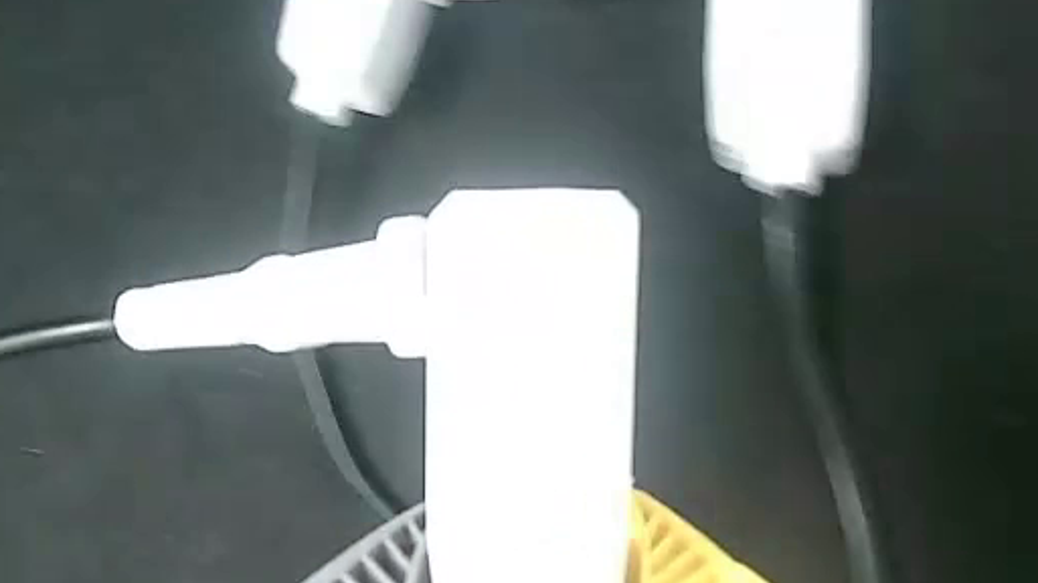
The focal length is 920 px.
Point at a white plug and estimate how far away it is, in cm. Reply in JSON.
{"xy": [786, 53], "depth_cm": 20.4}
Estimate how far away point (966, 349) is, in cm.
20.3
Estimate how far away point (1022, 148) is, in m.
0.207
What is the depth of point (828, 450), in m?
0.207
